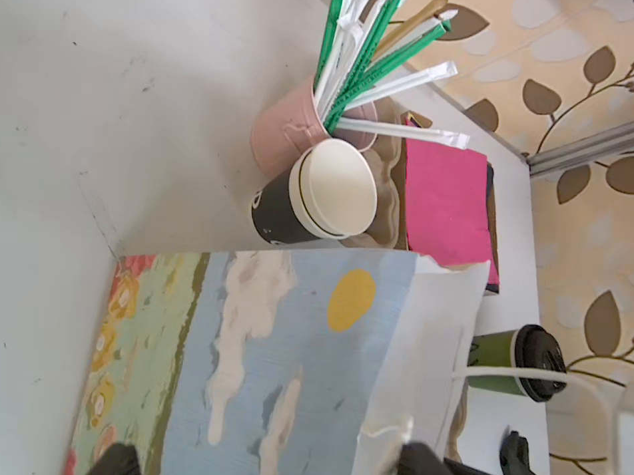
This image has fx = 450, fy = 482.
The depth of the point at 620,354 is 83.6 cm.
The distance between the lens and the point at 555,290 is 94.5 cm.
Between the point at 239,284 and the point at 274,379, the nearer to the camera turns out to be the point at 274,379.
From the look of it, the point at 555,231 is 97.9 cm from the camera.
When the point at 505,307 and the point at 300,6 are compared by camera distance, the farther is the point at 505,307.
